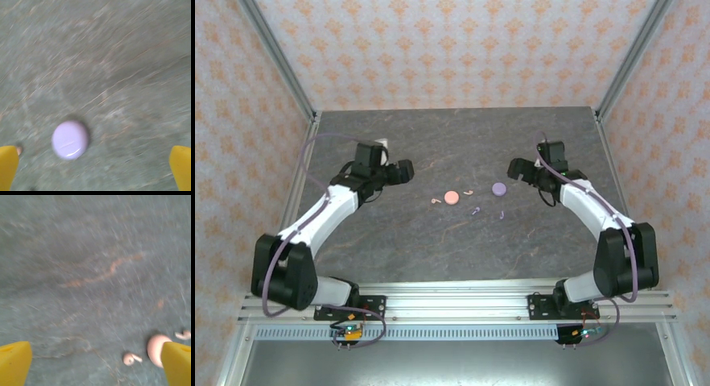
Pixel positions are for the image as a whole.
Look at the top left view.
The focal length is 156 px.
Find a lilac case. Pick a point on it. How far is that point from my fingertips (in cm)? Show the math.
Where the fingertips would meet: pixel (93, 152), depth ≈ 9.3 cm
Lilac case: pixel (69, 140), depth ≈ 19.8 cm
Ahead = object depth - fingertip depth = 19.8 - 9.3 = 10.5 cm
Right of the fingertips ≈ -3.0 cm
Down from the fingertips ≈ 2.4 cm
Straight-line distance = √(ahead² + right² + down²) = √(10.5² + (-3.0)² + 2.4²) = 11.2 cm
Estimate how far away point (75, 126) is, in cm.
20.1
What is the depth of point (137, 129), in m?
0.193
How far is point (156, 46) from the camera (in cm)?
20.1
